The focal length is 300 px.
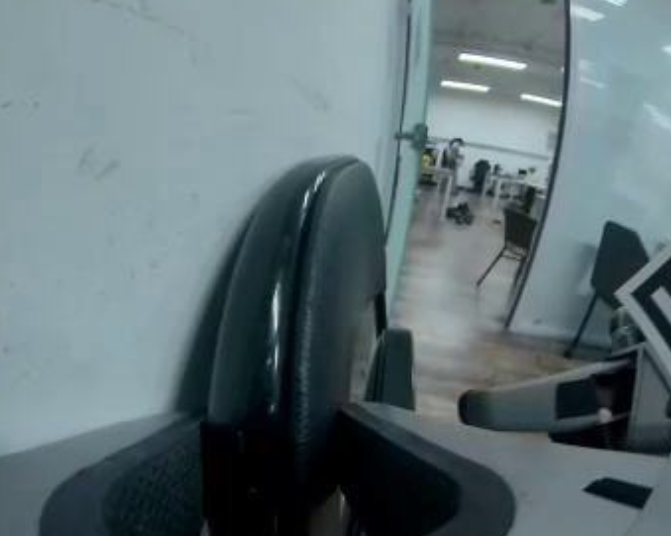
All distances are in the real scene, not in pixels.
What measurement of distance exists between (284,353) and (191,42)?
0.091 m

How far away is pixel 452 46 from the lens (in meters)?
4.724

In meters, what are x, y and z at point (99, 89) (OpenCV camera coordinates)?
(-0.043, -0.035, 0.040)

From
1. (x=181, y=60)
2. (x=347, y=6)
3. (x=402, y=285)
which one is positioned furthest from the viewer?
(x=402, y=285)

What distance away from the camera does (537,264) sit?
1.717 meters

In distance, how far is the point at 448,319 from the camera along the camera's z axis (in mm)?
1938

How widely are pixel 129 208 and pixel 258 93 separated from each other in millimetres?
76

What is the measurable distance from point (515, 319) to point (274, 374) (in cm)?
216.6

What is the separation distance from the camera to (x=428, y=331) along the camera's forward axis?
1790 millimetres

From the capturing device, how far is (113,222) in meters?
0.051

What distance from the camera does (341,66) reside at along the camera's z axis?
0.820 ft

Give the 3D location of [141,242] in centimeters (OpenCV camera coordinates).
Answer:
(-4.5, -0.6, 6.0)

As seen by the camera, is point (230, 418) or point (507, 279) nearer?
point (230, 418)

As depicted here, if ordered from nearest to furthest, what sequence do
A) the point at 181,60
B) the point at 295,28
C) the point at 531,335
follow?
the point at 181,60 < the point at 295,28 < the point at 531,335

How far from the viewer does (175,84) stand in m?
0.060

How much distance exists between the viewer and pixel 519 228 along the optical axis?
6.801 feet

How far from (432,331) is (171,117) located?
1891mm

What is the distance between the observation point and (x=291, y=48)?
128mm

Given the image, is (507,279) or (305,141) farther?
(507,279)

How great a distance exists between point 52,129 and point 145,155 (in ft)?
0.077

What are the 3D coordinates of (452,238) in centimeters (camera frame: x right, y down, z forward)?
(149.4, -37.0, 381.6)

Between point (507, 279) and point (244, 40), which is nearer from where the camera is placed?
point (244, 40)

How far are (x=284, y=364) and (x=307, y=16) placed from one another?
0.599 ft
